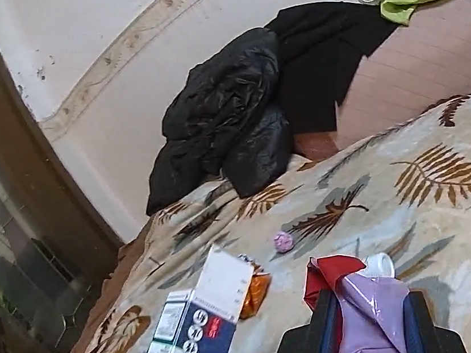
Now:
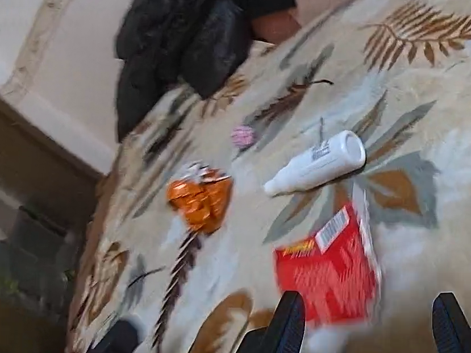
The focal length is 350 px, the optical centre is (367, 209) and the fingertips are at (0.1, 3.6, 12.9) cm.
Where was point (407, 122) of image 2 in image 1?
[430, 251]
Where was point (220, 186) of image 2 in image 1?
[261, 280]
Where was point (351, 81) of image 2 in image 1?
[385, 211]
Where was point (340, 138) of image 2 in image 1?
[377, 258]
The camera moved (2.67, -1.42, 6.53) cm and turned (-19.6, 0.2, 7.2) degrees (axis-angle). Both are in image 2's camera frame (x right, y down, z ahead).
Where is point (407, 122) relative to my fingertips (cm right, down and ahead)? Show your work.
In image 1: (430, 251)
Lens distortion: small
Without the rotation = (430, 251) rotated by (19.6, -0.2, -7.2) degrees = (427, 122)
Shift in x = 427 - 407 = 20 px
Pixels from centre = 427 - 367 = 60 px
Depth = (focal length * move right - pixels from centre * move ahead) / shift = (350 * 2.67 - 60 * 6.53) / 20 = (934.5 - 391.8) / 20 = 542.7 / 20 = 27.1 cm
Right of the camera ~ 3.2 cm
Down from the camera ~ -7.0 cm
From the fingertips = (right, down, depth) - fingertips = (3.2, -7.0, 27.1) - (0.1, 3.6, 12.9) = (3.1, -10.6, 14.2) cm
Would closing now pinch that exact spot? no
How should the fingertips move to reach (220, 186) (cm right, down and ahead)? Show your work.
In image 1: (261, 280)
Lens distortion: too large to triangulate
Depth ~ 34.1 cm
Right of the camera ~ -15.2 cm
Down from the camera ~ -2.5 cm
From the fingertips = (right, down, depth) - fingertips = (-15.2, -2.5, 34.1) - (0.1, 3.6, 12.9) = (-15.3, -6.1, 21.2) cm
Would closing now pinch that exact spot? no
